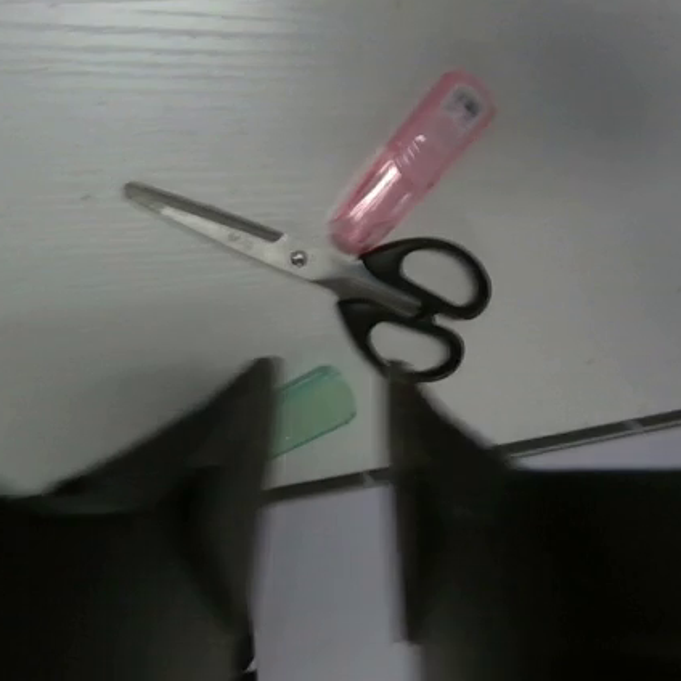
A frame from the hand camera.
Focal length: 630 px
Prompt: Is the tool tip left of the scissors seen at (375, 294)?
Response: Yes.

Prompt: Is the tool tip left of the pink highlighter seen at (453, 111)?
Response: Yes.

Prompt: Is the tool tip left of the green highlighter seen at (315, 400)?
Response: No.

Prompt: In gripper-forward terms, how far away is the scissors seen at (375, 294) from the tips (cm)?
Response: Projected onto the approach axis, the distance from the fingertips to the scissors seen at (375, 294) comes to 9.2 cm.

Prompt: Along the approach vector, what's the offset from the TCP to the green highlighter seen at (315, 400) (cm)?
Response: For the fingertips to be even with the green highlighter seen at (315, 400), the arm must advance 5.6 cm.

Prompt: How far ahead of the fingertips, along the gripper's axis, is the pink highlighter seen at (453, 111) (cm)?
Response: The gripper's remaining advance to be level with the pink highlighter seen at (453, 111) is 13.7 cm.

